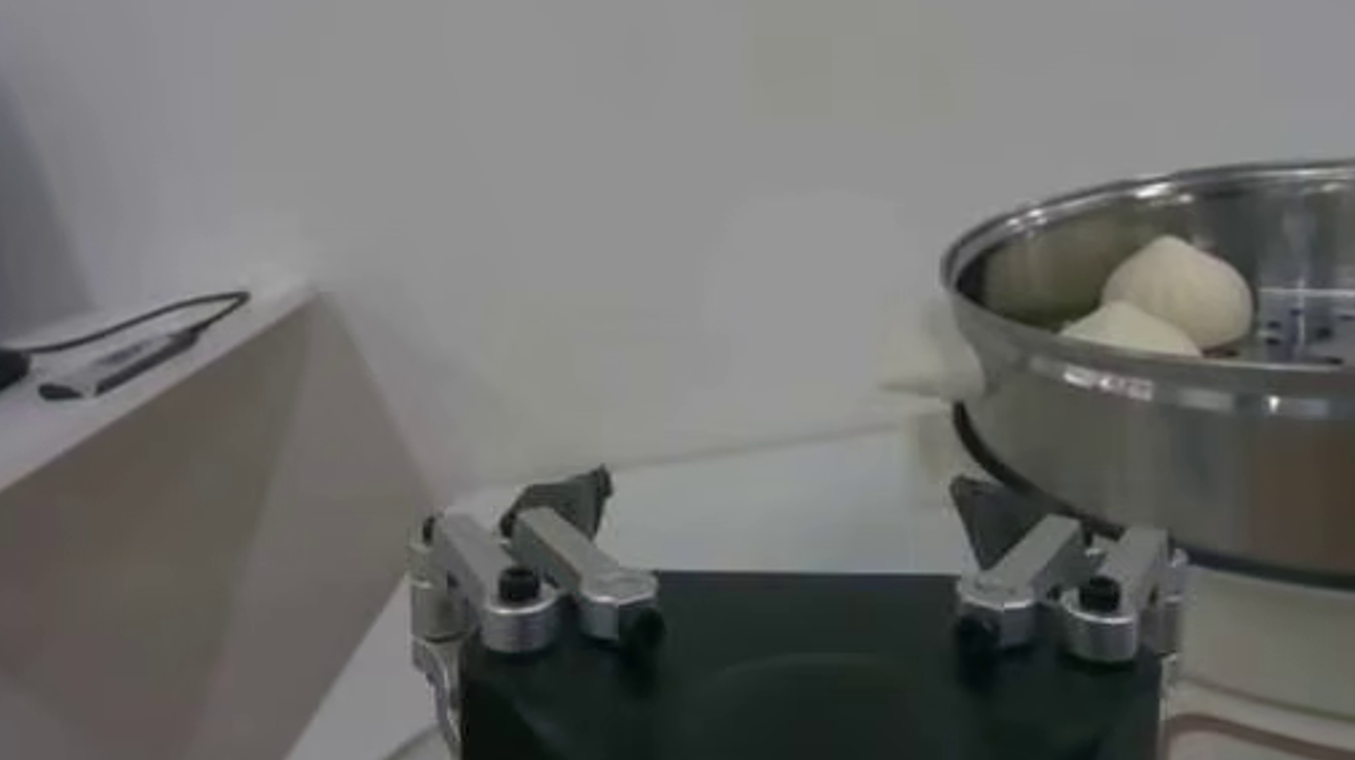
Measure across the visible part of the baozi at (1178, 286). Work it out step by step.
True size ≈ 7.3 cm
Opposite edges: (1126, 261), (1251, 322)
Size in pixels = √((1251 − 1126)² + (322 − 261)²) = 139 px
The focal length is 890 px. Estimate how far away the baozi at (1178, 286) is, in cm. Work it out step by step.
Distance from the camera = focal length × true size / size in pixels = 890 × 7.3 / 139 = 46.7 cm
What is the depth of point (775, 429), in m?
0.711
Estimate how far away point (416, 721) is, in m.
0.503
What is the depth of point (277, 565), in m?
0.752
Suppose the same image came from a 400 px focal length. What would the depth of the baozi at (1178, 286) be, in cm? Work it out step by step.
Distance from the camera = focal length × true size / size in pixels = 400 × 7.3 / 139 = 21.0 cm
